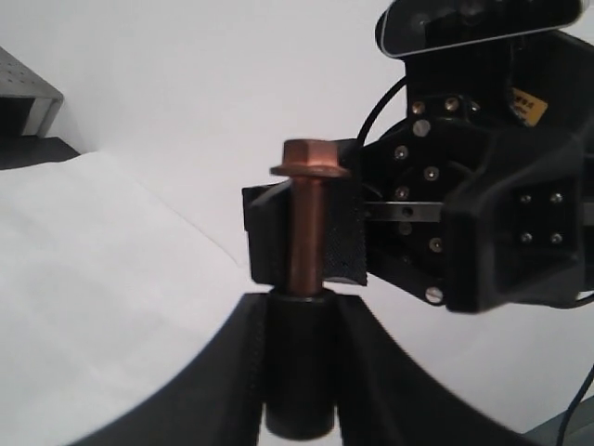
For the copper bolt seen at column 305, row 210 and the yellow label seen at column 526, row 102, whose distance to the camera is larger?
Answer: yellow label
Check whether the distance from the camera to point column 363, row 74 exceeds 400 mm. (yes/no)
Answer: Yes
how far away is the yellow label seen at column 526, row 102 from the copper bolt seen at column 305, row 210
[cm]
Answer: 9.7
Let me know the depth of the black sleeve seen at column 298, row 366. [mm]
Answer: 102
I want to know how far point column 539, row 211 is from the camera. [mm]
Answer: 140
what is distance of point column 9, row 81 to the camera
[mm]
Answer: 691
